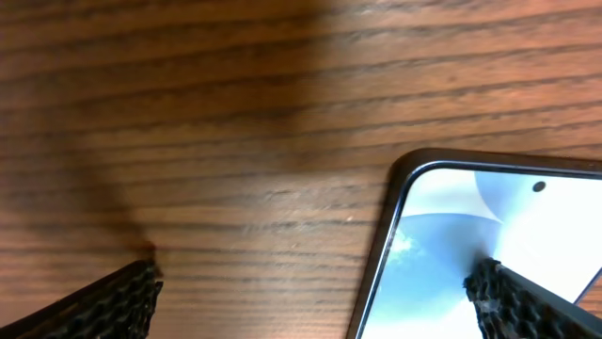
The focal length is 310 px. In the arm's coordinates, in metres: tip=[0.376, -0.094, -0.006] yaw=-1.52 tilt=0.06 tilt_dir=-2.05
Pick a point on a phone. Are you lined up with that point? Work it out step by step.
Phone: pixel (509, 205)
Going straight down, the gripper lands at: (298, 266)
Offset right in the picture ≈ 0.059 m
Offset up in the picture ≈ 0.026 m
Picture right, in the arm's axes = (cos(yaw), sin(yaw)) = (cos(-1.52), sin(-1.52)) = (0.051, -0.999)
Picture up, in the arm's axes = (-sin(yaw), cos(yaw)) = (0.999, 0.051)
Move = offset right × picture right + offset up × picture up = 0.059 × (0.051, -0.999) + 0.026 × (0.999, 0.051) = (0.029, -0.058) m
Target = tip + move = (0.376, -0.094) + (0.029, -0.058) = (0.405, -0.152) m
Distance to move = √(0.029² + (-0.058)²) = 0.065 m
Lined up (within 0.02 m)? 0.065 ≥ 0.02, so no
